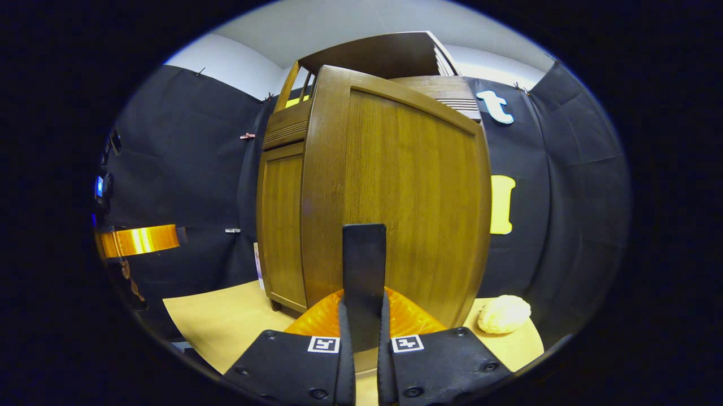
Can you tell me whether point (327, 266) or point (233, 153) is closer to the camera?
point (327, 266)
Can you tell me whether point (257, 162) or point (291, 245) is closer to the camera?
point (291, 245)
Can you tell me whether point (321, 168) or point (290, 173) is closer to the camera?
point (321, 168)
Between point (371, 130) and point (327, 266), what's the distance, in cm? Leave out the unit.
14.7
